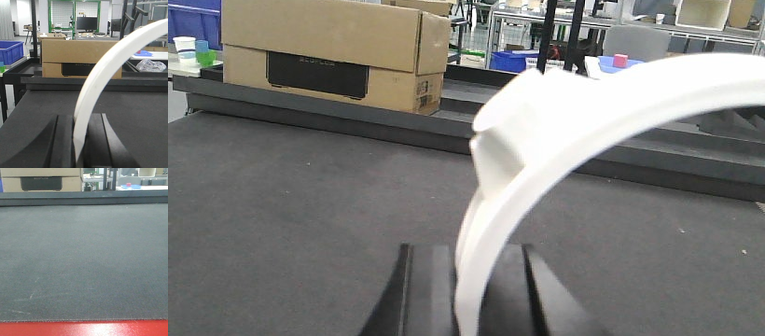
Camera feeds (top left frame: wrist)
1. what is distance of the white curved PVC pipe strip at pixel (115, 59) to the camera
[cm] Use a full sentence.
In camera coordinates, the white curved PVC pipe strip at pixel (115, 59) has a depth of 8.6 cm.
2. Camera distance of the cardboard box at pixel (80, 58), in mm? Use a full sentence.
The camera is separated from the cardboard box at pixel (80, 58) by 961 mm.
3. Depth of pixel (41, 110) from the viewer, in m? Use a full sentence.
Looking through the camera, pixel (41, 110) is about 0.786 m away.
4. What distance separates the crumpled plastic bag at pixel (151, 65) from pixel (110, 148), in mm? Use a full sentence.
In the real scene, the crumpled plastic bag at pixel (151, 65) and pixel (110, 148) are separated by 1776 mm, point to point.
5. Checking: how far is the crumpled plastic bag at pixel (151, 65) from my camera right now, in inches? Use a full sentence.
Relative to the camera, the crumpled plastic bag at pixel (151, 65) sits at a depth of 67.7 in.
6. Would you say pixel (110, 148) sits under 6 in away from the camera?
yep
